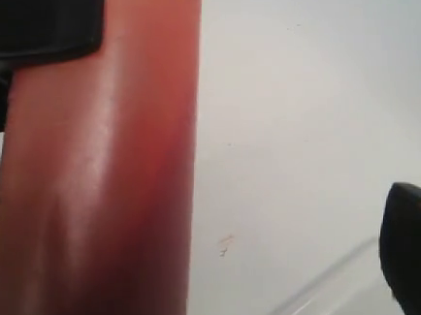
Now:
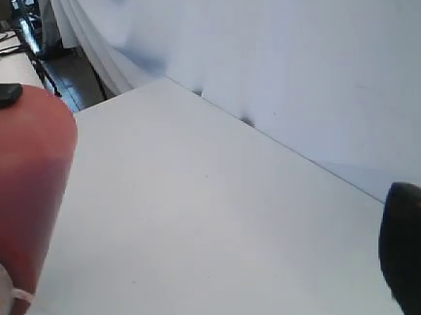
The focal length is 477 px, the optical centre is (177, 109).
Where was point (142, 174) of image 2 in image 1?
[218, 29]
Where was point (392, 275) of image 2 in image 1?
on the gripper
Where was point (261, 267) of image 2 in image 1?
[376, 128]
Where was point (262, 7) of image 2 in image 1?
out of view
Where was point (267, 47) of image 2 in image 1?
out of view
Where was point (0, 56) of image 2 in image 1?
out of view
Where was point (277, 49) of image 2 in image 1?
out of view
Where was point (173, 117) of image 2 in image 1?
out of view
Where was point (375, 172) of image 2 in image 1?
out of view
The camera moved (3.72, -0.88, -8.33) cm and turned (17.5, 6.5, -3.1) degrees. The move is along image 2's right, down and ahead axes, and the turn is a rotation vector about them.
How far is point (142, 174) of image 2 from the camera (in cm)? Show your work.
Match in image 1: (218, 29)
Lens distortion: small
Corrected for the turn = (218, 29) rotated by (-17.5, -6.5, 3.1) degrees = (164, 177)
Parallax in x = 164 - 142 = 22 px
Pixels from centre = 164 - 177 = -13 px
Depth = (focal length * move right - pixels from centre * move ahead) / parallax = (477 * 3.72 - (-13) * (-8.33)) / 22 = (1774.44 - 108.29) / 22 = 1666.15 / 22 = 75.7 cm
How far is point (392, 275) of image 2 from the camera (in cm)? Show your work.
Match in image 1: it moves with the camera, so can't triangulate
Estimated depth: about 11.5 cm
